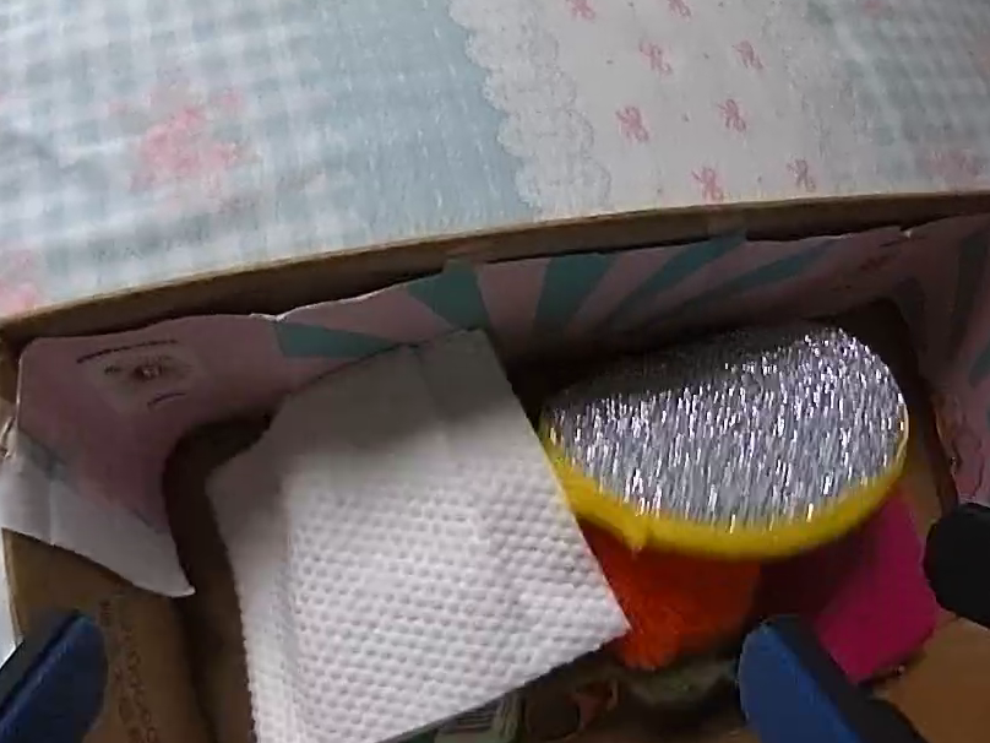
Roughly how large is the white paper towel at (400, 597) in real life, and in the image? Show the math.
Real size ~ 9.7 cm
Opposite edges: (306, 386), (454, 719)
Size in the image = sqrt((454 - 306)**2 + (719 - 386)**2) = 364 px
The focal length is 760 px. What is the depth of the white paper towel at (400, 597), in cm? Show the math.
Distance = focal length * real size / size in the image = 760 * 9.7 / 364 = 20.3 cm
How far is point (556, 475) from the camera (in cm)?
19.2
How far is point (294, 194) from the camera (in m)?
0.263
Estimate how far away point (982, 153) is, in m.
0.301
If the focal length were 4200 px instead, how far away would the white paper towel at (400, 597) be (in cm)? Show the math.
Distance = focal length * real size / size in the image = 4200 * 9.7 / 364 = 111.9 cm
